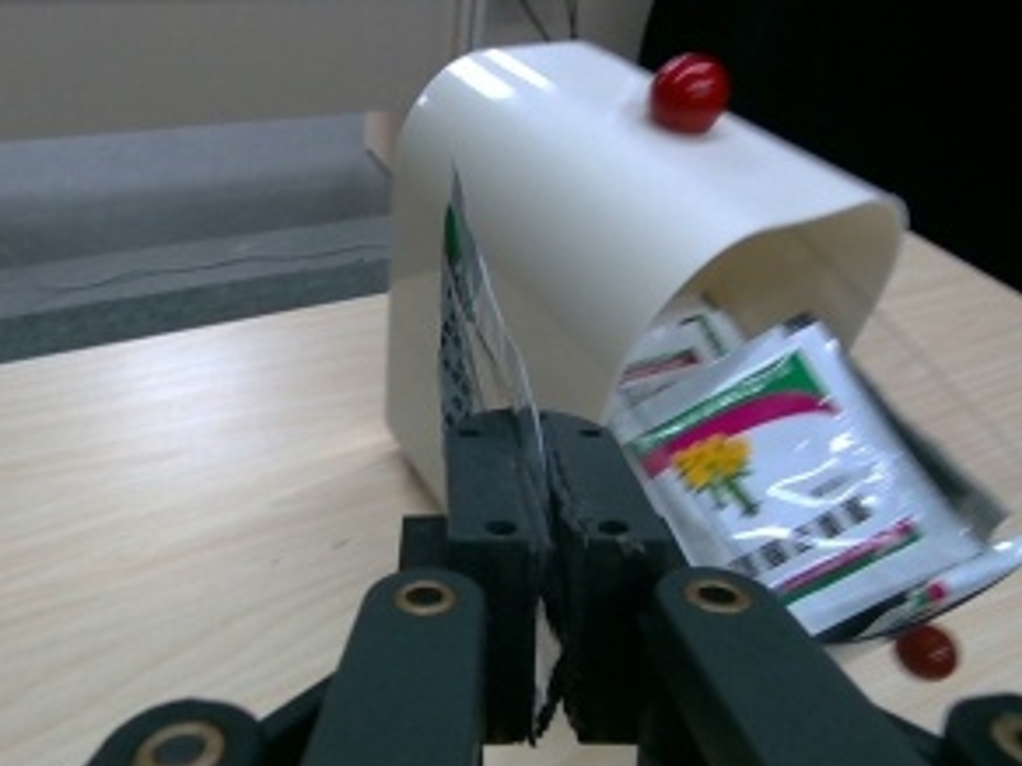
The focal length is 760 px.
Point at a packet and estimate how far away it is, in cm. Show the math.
Location: (799, 498)
Edges: (719, 361), (869, 605)
Apparent size = √((869 - 719)² + (605 - 361)²) = 286 px
Physical size ≈ 8.2 cm
Distance = focal length · physical size / apparent size = 760 · 8.2 / 286 = 21.8 cm
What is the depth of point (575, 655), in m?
0.083
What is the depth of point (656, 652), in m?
0.073
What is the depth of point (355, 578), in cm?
36.7
